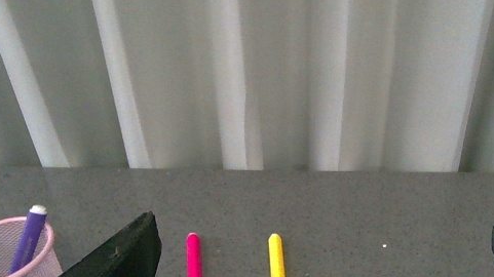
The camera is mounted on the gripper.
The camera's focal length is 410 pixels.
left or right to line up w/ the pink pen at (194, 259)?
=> Left
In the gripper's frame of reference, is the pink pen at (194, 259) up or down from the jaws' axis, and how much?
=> Down: 287 millimeters
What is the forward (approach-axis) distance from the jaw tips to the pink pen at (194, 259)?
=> 258 millimeters
